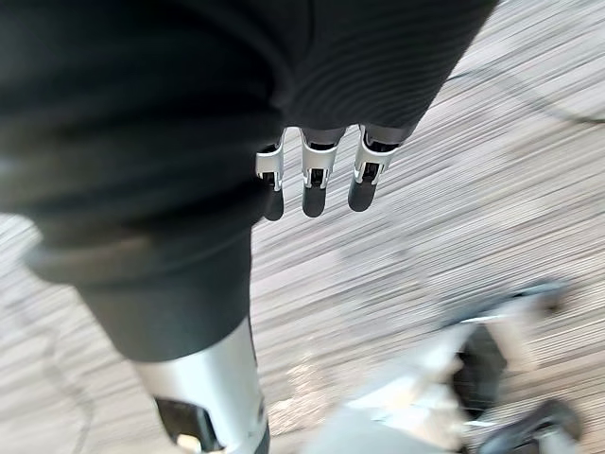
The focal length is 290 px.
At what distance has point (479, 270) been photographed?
52.5cm

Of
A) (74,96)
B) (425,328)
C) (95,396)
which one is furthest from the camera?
(95,396)

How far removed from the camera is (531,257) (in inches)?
19.73

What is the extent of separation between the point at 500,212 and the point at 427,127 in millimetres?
220

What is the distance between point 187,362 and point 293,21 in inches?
2.72

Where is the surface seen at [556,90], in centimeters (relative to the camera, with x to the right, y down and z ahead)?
(48.8, -27.7, 52.6)

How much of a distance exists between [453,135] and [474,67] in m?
0.149

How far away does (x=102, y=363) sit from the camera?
0.787m

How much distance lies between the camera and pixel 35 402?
2.787 ft

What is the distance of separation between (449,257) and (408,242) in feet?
0.253

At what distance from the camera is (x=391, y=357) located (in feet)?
1.809

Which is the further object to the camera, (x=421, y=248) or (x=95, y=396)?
(x=95, y=396)

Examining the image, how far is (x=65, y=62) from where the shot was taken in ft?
0.118

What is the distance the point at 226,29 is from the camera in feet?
0.131

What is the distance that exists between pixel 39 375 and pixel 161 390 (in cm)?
115.2

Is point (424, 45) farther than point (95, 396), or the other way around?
point (95, 396)

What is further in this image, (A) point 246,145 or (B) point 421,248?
(B) point 421,248

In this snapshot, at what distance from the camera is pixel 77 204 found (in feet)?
0.150

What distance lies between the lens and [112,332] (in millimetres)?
60

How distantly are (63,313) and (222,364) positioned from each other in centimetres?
105.9

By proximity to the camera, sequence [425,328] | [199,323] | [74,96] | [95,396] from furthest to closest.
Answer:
[95,396]
[425,328]
[199,323]
[74,96]

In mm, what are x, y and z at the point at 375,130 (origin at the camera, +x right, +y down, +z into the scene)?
(33, -44, 116)

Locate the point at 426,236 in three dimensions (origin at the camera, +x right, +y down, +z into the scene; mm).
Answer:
(259, -3, 564)
